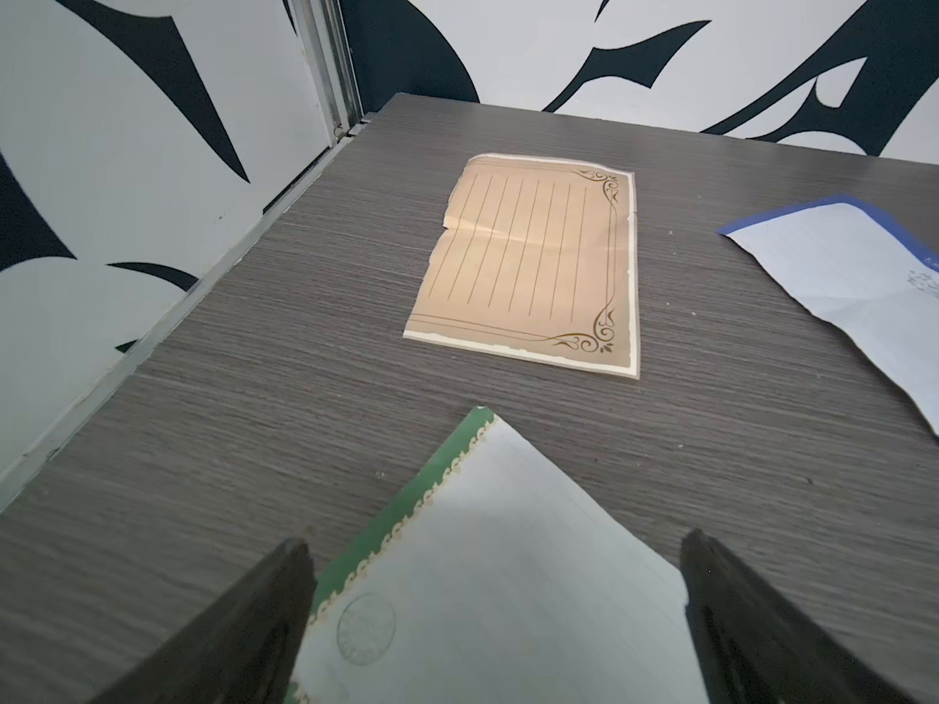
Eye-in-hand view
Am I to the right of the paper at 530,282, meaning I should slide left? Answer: No.
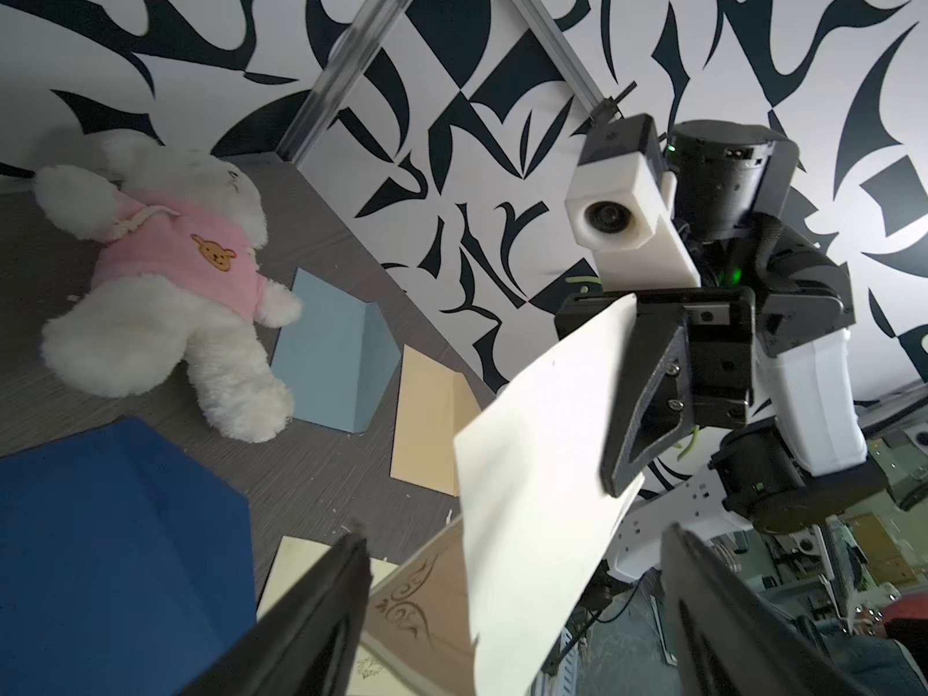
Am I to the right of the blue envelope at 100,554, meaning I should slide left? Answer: Yes.
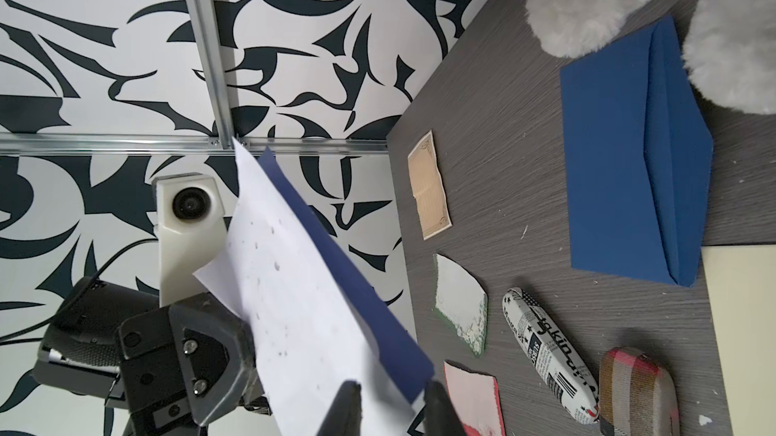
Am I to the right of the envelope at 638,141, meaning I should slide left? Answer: No.
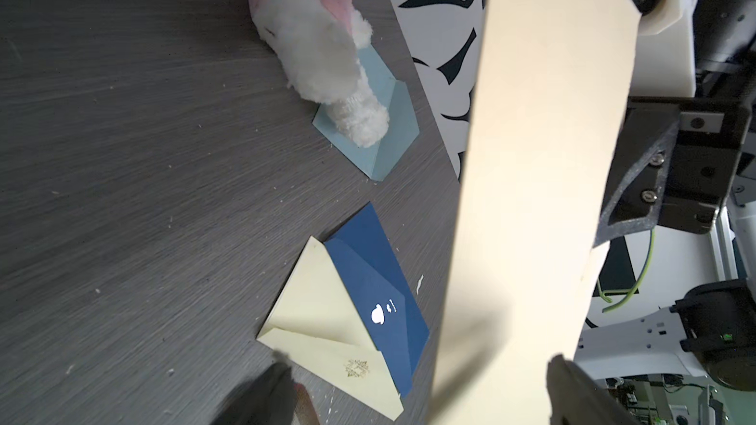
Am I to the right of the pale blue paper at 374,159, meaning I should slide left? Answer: Yes.
